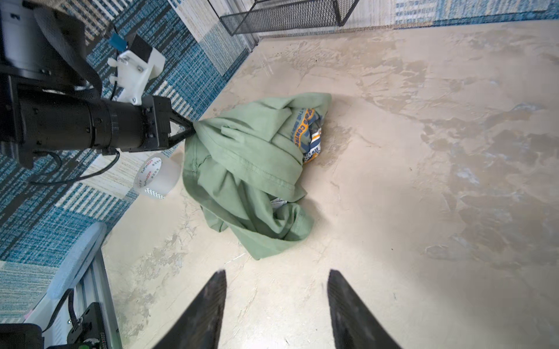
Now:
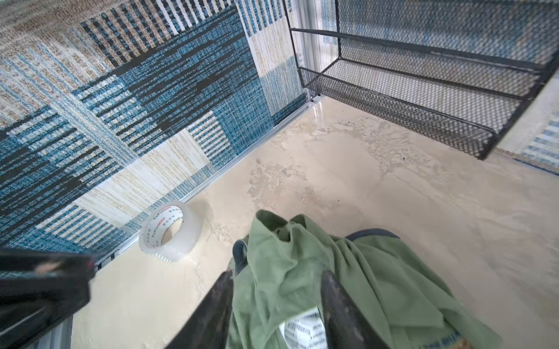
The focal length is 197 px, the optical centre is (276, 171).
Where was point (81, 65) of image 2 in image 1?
hidden
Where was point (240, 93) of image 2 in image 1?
[186, 60]
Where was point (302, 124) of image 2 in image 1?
[244, 69]
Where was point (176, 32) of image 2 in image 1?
[112, 17]
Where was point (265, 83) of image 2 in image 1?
[205, 46]
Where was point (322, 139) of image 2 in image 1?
[259, 73]
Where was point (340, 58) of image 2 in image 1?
[256, 2]
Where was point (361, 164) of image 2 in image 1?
[287, 77]
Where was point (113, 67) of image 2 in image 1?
hidden
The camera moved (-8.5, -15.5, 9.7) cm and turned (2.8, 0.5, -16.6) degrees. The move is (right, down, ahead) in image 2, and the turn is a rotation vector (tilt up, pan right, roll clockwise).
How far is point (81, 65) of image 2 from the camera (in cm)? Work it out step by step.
In image 1: hidden, so can't triangulate
Depth by eye ≈ 30.5 cm
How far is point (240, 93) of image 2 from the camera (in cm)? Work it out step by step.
In image 1: (186, 60)
Lens distortion: small, but non-square pixels can throw off triangulation
Depth by eye ≈ 48.0 cm
